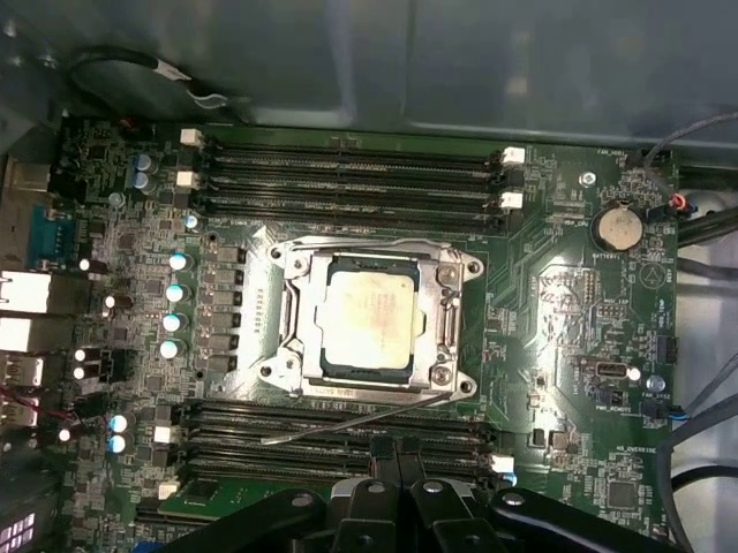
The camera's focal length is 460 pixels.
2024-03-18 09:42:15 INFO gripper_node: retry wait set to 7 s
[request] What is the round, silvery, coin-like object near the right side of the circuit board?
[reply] It is a coin cell battery.
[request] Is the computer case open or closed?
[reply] Open
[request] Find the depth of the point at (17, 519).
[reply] About 19.3 centimetres.
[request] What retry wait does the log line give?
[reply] The retry wait is set to 7 s.
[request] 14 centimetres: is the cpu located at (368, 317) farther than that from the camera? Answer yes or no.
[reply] yes
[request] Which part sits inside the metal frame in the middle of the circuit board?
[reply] The CPU
